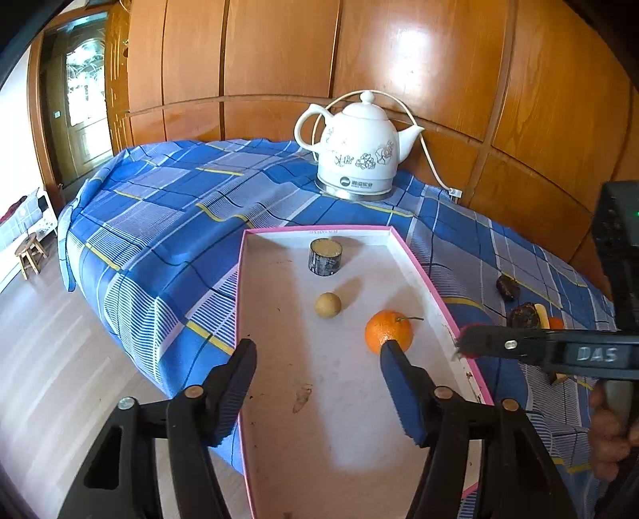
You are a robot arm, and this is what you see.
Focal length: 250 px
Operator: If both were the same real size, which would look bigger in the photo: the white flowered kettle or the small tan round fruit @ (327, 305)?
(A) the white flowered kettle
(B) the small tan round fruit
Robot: B
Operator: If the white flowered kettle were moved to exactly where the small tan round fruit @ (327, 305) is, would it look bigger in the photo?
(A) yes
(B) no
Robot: A
